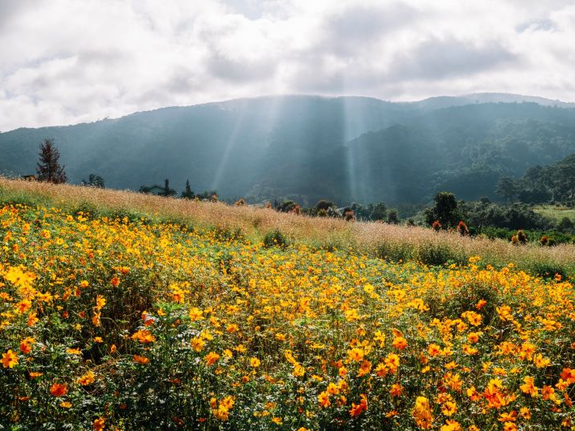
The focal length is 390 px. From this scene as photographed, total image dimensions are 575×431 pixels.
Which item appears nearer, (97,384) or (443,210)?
(97,384)

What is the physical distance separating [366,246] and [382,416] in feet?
30.0

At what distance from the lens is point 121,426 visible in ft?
7.23

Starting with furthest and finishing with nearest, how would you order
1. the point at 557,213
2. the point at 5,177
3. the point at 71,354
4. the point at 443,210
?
1. the point at 557,213
2. the point at 443,210
3. the point at 5,177
4. the point at 71,354

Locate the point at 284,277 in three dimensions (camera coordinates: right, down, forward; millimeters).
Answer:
(-41, 810, 5083)

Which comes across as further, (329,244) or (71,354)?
(329,244)

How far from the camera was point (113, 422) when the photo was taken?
2288 millimetres

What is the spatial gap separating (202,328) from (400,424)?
1368 mm

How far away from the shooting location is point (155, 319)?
2.48 meters

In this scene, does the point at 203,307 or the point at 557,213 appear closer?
the point at 203,307

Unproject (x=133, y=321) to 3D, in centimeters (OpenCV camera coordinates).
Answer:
(-151, 104, 385)

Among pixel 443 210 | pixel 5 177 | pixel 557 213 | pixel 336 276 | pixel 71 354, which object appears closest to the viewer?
pixel 71 354

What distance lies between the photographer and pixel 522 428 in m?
2.21

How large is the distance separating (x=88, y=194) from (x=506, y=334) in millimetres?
11942

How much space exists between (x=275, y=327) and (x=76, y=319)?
1.69 meters

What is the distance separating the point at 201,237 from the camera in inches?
380

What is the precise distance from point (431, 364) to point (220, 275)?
2.65 meters

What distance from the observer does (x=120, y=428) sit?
7.28 ft

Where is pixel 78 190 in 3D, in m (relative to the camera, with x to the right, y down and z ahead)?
(-6.88, -0.81, 12.99)

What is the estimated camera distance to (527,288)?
5.32 meters

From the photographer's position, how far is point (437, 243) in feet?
37.7

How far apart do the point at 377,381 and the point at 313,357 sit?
70 cm

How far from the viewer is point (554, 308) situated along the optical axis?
4.11 m
